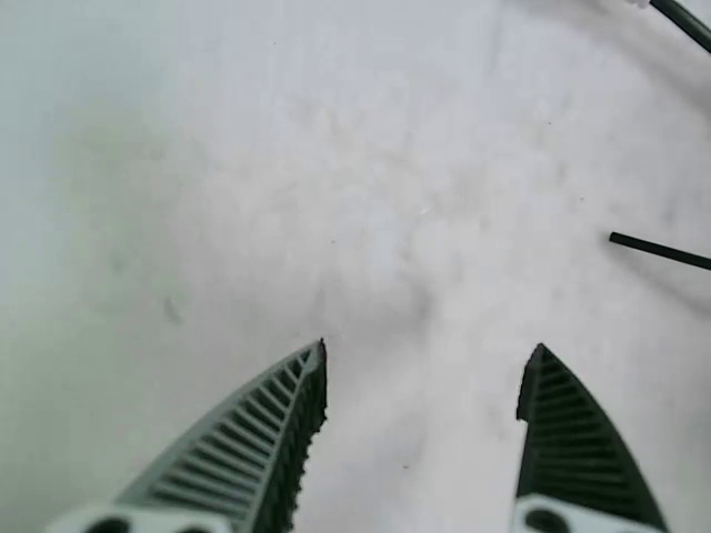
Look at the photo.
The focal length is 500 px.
Question: Could you estimate how far the point at (43, 488) is from the camera? In meters, please.
Answer: 0.161

Question: So how far away from us is the point at (224, 361) in this picture? In meters, please.
Answer: 0.154

Question: From the camera, how far is the point at (328, 360)? In meters, please.
Answer: 0.150

Question: Range to the point at (561, 191)? In meters, please.
Answer: 0.144

Question: How far does the point at (279, 156) lie from the point of view of this shot? In meters, please.
Answer: 0.154

Question: What's the range from the camera to the point at (68, 449)? In meters, please.
Answer: 0.161

